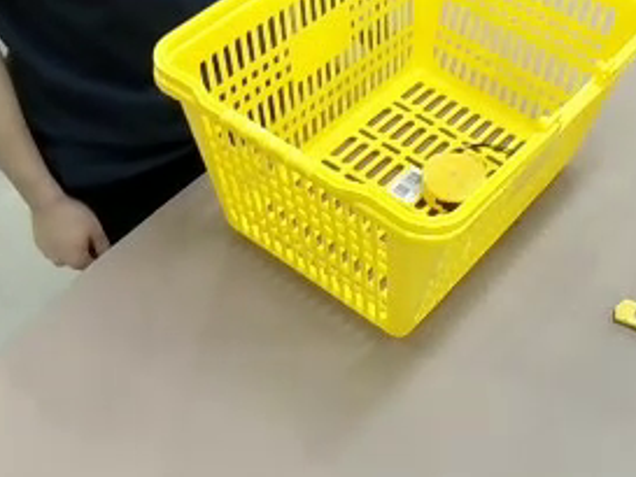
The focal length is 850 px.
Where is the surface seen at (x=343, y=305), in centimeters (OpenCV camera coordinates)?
(2.0, 5.4, 68.0)

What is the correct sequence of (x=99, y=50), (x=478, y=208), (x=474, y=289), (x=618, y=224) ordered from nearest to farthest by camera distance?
(x=478, y=208), (x=474, y=289), (x=618, y=224), (x=99, y=50)

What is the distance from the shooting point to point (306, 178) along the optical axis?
521 mm

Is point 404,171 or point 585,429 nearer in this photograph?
point 585,429

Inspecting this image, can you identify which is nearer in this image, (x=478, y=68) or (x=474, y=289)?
(x=474, y=289)

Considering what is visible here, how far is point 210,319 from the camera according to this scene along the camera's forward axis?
0.672m

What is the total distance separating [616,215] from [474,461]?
29.1cm

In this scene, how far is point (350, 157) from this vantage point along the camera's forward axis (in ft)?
2.549

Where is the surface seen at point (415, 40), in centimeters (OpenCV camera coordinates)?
(9.2, -19.8, 82.3)

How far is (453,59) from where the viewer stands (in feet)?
2.691

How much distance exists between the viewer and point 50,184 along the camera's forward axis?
2.838ft

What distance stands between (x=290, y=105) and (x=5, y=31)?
0.311m

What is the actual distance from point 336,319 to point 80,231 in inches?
13.48

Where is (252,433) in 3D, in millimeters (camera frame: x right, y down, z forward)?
(-50, 143, 611)

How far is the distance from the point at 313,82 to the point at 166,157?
242 millimetres

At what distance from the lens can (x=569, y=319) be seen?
67.5 cm

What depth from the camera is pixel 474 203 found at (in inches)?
19.81

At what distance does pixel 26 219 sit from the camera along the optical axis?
1.908m

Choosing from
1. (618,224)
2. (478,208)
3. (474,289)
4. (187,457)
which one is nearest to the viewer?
(478,208)

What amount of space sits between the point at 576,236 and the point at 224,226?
0.310 metres

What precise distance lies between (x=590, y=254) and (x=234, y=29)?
0.360m

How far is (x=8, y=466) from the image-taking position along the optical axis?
59.3 cm
